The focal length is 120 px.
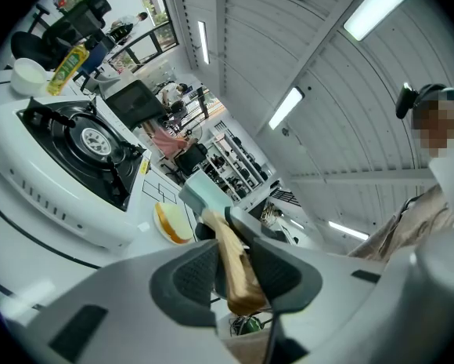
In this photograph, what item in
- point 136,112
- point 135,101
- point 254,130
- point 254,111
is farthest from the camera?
point 254,130

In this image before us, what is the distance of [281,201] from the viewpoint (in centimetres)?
449.8

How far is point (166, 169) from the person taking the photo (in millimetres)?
2799

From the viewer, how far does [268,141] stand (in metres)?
3.522

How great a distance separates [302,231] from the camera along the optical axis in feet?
13.343

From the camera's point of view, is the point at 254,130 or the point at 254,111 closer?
the point at 254,111

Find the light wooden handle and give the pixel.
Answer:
[235, 267]

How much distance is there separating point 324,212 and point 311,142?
244.0 centimetres

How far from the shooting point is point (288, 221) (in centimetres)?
442.2

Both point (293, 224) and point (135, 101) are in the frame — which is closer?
point (135, 101)

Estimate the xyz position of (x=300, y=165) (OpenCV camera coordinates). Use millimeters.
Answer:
(1991, -465, 2876)

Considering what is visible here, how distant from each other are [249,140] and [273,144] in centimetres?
150.4

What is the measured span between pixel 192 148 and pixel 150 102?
202.9cm

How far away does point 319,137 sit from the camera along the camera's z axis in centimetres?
177.2

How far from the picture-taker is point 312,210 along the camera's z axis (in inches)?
138.95

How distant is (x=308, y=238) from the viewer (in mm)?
3823

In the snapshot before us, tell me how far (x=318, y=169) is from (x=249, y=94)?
2.544 metres

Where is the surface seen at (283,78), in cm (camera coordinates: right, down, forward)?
(95.5, -179.1, 152.5)
